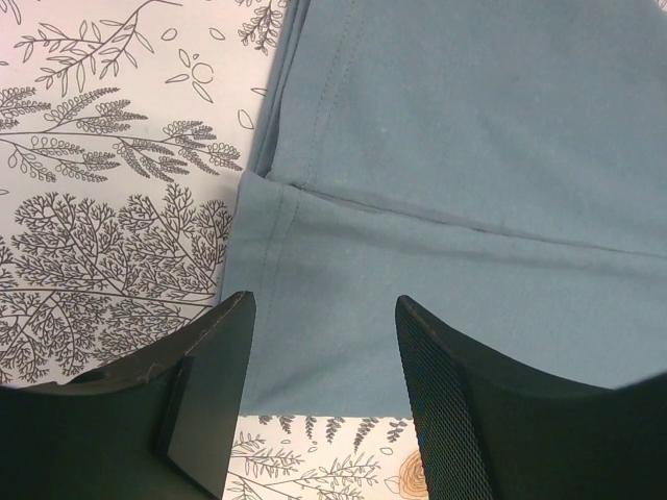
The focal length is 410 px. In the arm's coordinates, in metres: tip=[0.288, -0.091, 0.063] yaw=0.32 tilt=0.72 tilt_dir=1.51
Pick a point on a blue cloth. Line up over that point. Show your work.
Blue cloth: pixel (466, 153)
Going straight down, the gripper lands at: (291, 270)
Gap right in the image ≈ 0.090 m
Gap up in the image ≈ 0.055 m
Image right, in the arm's axes = (cos(yaw), sin(yaw)) = (cos(0.32), sin(0.32)) = (0.949, 0.315)
Image up, in the arm's axes = (-sin(yaw), cos(yaw)) = (-0.315, 0.949)
Move = gap right × image right + gap up × image up = 0.090 × (0.949, 0.315) + 0.055 × (-0.315, 0.949) = (0.068, 0.081) m
New position = tip + move = (0.288, -0.091) + (0.068, 0.081) = (0.356, -0.010) m
Distance to move = √(0.068² + 0.081²) = 0.106 m
Lined up before the move (within 0.02 m)? 0.106 ≥ 0.02, so no
